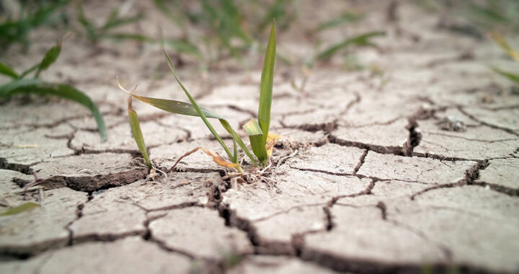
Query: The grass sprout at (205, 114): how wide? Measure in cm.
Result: Approximately 10.0 cm.
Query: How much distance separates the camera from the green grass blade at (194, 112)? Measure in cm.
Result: Approximately 34.4 cm.
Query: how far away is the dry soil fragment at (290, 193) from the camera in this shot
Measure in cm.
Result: It's roughly 33.0 cm from the lens.
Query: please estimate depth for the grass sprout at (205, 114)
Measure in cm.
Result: That's 34.6 cm.
